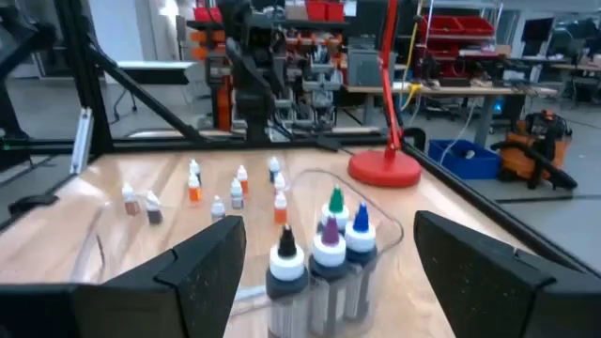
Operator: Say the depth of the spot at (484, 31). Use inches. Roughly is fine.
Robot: 134in
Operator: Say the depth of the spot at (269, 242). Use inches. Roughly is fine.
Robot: 16in
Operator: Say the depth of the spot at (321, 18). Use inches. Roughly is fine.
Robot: 84in
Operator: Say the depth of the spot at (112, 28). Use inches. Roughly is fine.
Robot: 173in
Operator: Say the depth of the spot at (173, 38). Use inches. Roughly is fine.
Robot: 181in
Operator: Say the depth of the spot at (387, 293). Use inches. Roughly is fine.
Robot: 13in
